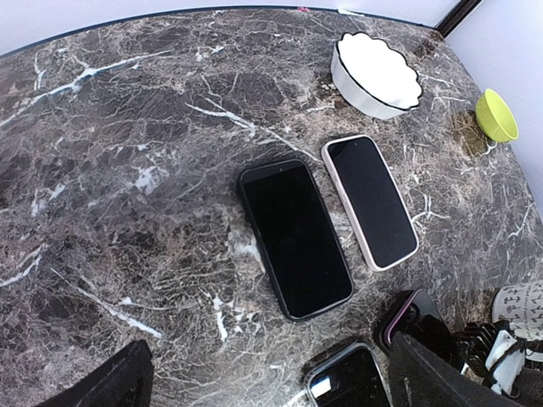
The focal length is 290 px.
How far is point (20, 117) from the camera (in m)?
0.23
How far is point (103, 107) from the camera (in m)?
0.27
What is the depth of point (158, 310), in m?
0.22
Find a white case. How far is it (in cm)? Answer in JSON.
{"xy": [353, 220], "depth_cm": 29.1}
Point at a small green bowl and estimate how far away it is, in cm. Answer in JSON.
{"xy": [496, 122], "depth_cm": 39.3}
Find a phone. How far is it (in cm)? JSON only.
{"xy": [304, 262], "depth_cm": 26.0}
